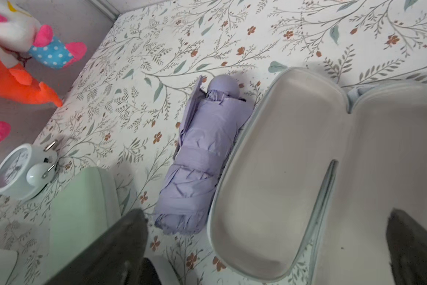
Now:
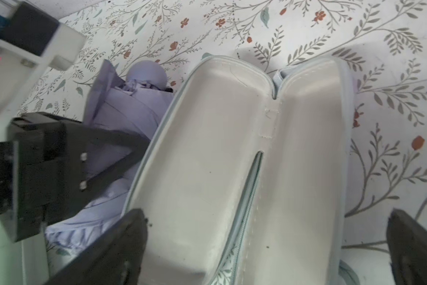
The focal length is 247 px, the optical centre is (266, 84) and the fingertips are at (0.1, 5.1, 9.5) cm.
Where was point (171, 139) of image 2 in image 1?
[252, 142]
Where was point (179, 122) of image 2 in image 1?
[259, 127]
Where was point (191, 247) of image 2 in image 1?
[266, 237]
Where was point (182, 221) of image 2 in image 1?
[260, 213]
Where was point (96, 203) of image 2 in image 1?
[194, 194]
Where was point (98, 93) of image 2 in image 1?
[193, 102]
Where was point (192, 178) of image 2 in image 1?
[270, 177]
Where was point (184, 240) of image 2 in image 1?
[260, 230]
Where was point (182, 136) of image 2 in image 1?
[263, 138]
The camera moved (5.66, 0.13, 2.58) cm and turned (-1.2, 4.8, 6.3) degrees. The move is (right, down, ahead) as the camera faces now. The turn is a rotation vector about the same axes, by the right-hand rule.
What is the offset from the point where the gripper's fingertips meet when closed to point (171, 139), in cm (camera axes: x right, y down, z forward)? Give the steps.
In image 1: (252, 142)
Lens distortion: small
Corrected for the turn = (252, 142) rotated by (1.2, -4.8, -6.3) degrees = (237, 139)
Shift in x = 237 - 171 = 66 px
Pixels from centre = 237 - 266 = -29 px
Depth = (focal length * move right - pixels from centre * move ahead) / shift = (247 * 5.66 - (-29) * 2.58) / 66 = (1398.02 - (-74.82)) / 66 = 1472.84 / 66 = 22.3 cm
Right of the camera ~ -8.7 cm
Down from the camera ~ 4.6 cm
From the fingertips = (right, down, depth) - fingertips = (-8.7, 4.6, 22.3) - (0.1, 5.1, 9.5) = (-8.8, -0.5, 12.8) cm
Would the fingertips close on that exact spot? no
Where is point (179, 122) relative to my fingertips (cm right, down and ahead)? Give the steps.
In image 1: (259, 127)
Lens distortion: small
Corrected for the turn = (259, 127) rotated by (1.2, -4.8, -6.3) degrees = (243, 124)
Shift in x = 243 - 179 = 64 px
Pixels from centre = 243 - 266 = -23 px
Depth = (focal length * move right - pixels from centre * move ahead) / shift = (247 * 5.66 - (-23) * 2.58) / 64 = (1398.02 - (-59.34)) / 64 = 1457.36 / 64 = 22.8 cm
Right of the camera ~ -8.1 cm
Down from the camera ~ 3.2 cm
From the fingertips = (right, down, depth) - fingertips = (-8.1, 3.2, 22.8) - (0.1, 5.1, 9.5) = (-8.2, -1.9, 13.3) cm
Would the fingertips close on that exact spot? no
